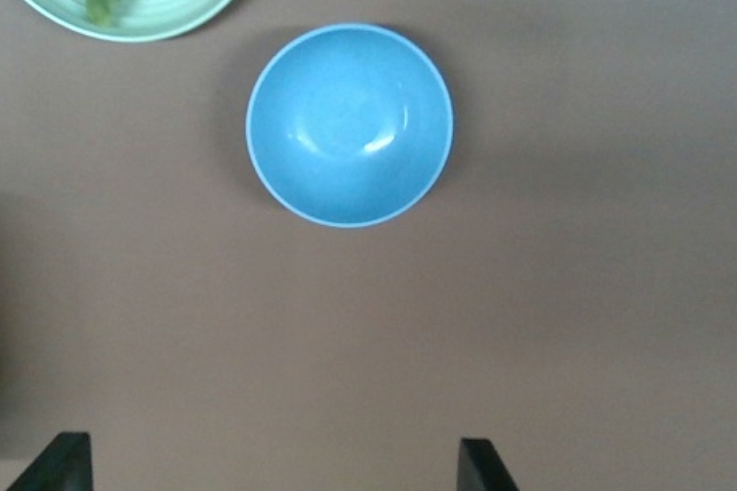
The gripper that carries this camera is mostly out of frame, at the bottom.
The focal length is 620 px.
(1) What two moves in the plane at right angles to the fingers would put the TCP in line with the blue bowl at [350, 108] in centimeters? Answer in JSON. Use signs: + is right and up.
Solution: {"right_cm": 3.5, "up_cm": 12.8}
(2) In the approach direction, what's the distance between the fingertips and the blue bowl at [350, 108] in centimeters? Answer in JSON.
Solution: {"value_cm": 28.8}
